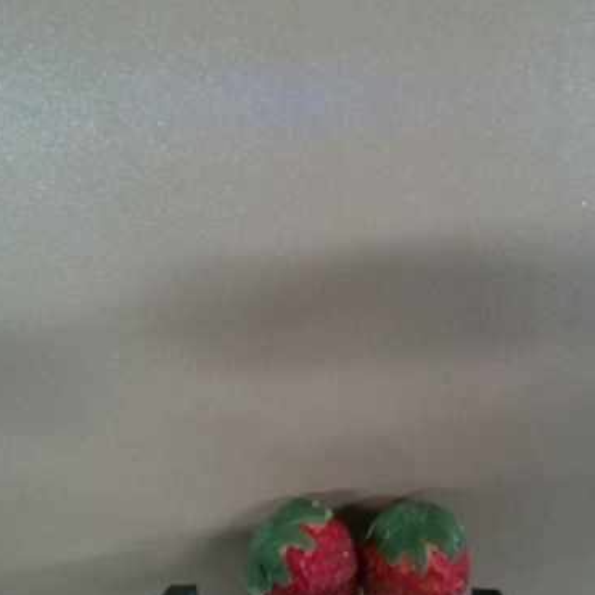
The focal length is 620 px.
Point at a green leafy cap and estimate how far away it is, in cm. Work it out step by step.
Pixel: (414, 525)
Edges: (389, 563), (445, 510)
Size in pixels = √((445 - 389)² + (563 - 510)²) = 77 px
Real size ≈ 2.2 cm
Depth = focal length × real size / size in pixels = 620 × 2.2 / 77 = 17.7 cm
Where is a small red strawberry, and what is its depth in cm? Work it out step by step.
Pixel: (414, 557)
Edges: (361, 558), (468, 558)
Size in pixels = 468 - 361 = 107 px
Real size ≈ 3.0 cm
Depth = focal length × real size / size in pixels = 620 × 3.0 / 107 = 17.4 cm
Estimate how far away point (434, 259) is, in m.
0.167
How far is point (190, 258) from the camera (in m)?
0.157
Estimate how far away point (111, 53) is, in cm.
14.2
